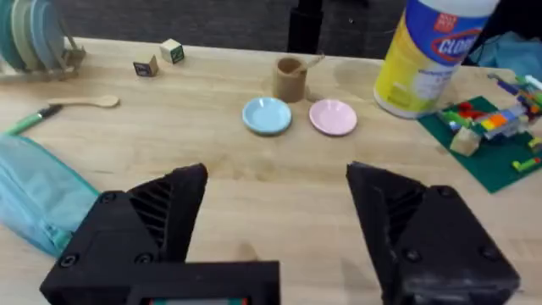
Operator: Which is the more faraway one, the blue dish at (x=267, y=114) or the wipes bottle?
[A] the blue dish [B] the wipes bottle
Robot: A
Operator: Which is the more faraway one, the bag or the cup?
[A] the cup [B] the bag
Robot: A
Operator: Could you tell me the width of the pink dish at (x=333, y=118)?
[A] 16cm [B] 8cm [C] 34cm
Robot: B
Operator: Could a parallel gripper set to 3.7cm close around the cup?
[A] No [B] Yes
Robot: A
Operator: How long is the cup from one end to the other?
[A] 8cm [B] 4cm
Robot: A
